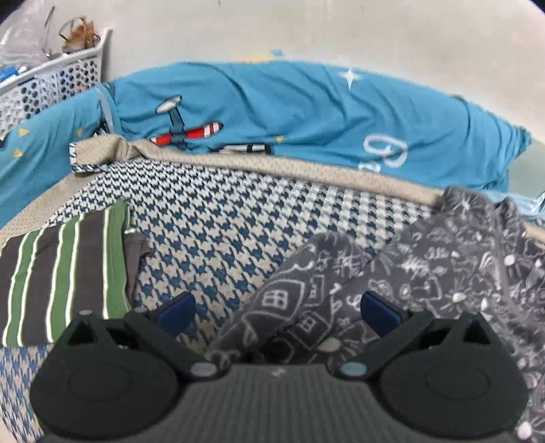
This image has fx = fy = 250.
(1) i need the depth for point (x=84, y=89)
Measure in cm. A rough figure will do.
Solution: It's roughly 43 centimeters from the lens.
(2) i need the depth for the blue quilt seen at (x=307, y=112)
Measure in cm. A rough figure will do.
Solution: It's roughly 37 centimeters from the lens.
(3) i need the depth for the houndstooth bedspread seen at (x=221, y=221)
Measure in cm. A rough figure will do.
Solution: It's roughly 31 centimeters from the lens.
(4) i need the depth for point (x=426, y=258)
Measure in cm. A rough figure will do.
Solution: It's roughly 23 centimeters from the lens.
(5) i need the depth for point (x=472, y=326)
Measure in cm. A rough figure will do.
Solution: It's roughly 7 centimeters from the lens.
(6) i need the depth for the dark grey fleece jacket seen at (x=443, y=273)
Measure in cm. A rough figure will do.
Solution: It's roughly 22 centimeters from the lens.
